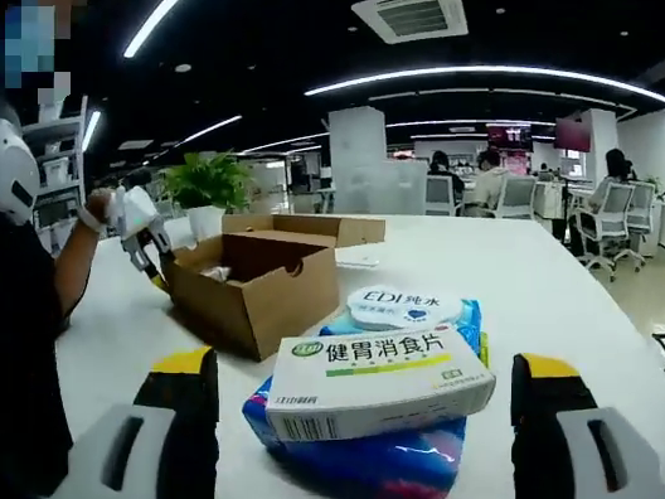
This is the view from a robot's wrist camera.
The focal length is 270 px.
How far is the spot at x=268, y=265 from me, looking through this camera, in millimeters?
Depth: 453 millimeters.
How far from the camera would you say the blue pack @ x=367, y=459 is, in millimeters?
108 millimeters from the camera.
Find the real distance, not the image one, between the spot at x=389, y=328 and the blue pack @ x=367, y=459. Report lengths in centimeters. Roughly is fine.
Looks like 12 centimeters.
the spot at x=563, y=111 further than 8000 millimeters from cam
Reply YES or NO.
NO.
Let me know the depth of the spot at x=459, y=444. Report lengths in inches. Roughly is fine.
That's 4 inches.
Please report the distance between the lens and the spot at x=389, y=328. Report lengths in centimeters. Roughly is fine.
Maybe 21 centimeters.
